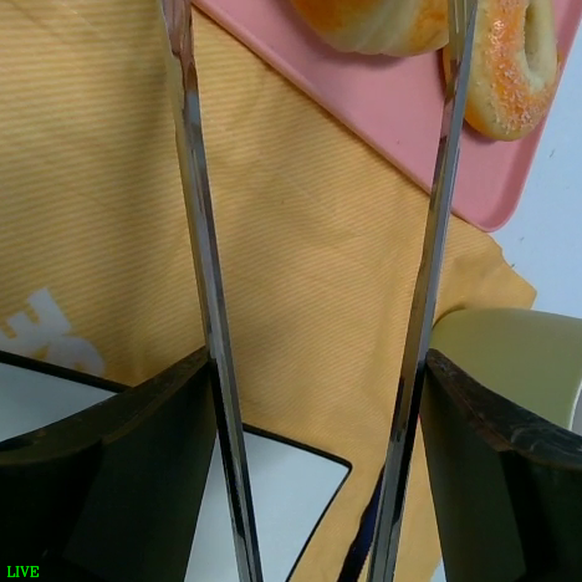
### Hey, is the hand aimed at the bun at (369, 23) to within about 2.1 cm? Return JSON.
{"result": false}

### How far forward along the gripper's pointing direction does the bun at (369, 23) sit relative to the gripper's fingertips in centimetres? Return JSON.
{"result_cm": 12.4}

